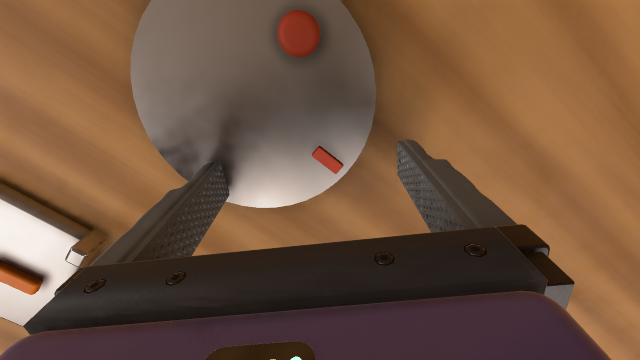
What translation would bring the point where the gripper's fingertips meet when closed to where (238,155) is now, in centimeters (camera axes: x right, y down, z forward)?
(-4.5, -0.8, -0.4)

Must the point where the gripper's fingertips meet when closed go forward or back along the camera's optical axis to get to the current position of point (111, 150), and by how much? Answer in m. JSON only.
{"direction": "forward", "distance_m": 0.020}

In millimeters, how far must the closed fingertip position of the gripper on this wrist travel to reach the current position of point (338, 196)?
43

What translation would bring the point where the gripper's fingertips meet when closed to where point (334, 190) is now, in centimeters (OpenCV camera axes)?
(1.7, 1.5, 3.0)

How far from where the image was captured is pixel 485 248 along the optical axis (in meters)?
0.067

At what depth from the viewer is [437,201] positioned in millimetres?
115

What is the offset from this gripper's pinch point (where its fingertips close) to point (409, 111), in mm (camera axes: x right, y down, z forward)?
(65, -38, 5)

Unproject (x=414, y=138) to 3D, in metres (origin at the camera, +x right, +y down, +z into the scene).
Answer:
(0.064, -0.028, 0.198)

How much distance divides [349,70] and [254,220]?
0.133 meters

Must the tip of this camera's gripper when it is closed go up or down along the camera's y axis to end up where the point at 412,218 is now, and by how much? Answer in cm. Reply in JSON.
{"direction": "down", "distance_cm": 3.7}

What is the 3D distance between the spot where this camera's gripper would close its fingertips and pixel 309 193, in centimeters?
1.7

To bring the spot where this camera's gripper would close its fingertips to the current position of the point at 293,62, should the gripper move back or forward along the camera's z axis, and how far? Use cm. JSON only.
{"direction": "back", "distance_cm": 2.7}

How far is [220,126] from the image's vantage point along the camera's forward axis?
174 mm

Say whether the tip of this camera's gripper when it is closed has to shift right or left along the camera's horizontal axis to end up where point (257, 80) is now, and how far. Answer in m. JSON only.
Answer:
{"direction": "left", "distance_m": 0.029}

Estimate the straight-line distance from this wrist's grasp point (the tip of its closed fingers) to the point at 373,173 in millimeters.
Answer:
51

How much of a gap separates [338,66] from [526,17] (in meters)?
0.113

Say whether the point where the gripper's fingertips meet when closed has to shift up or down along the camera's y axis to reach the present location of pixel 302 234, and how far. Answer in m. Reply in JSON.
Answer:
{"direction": "down", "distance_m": 0.051}

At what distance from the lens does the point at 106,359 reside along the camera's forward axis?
0.052m

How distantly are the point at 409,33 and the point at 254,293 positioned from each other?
169 mm

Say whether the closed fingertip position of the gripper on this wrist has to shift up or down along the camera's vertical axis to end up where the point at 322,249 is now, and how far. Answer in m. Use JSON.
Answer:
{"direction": "down", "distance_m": 0.025}
